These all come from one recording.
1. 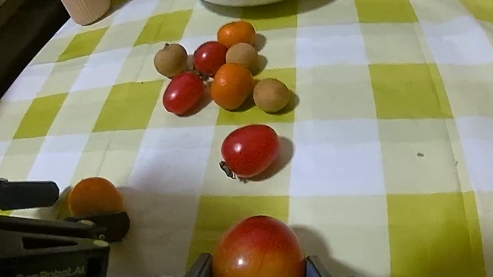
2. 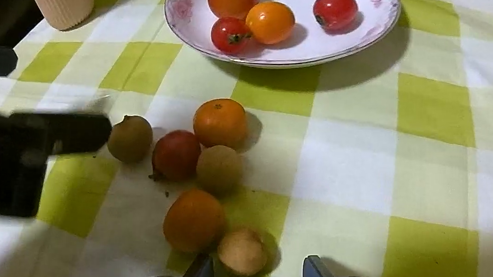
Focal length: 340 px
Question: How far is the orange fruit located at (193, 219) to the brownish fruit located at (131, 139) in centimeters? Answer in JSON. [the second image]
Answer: {"estimate_cm": 7.2}

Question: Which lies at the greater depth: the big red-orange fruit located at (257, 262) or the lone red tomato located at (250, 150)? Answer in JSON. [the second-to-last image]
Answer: {"estimate": "lone red tomato"}

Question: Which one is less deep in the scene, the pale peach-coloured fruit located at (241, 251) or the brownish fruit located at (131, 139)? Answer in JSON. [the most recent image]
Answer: {"estimate": "pale peach-coloured fruit"}

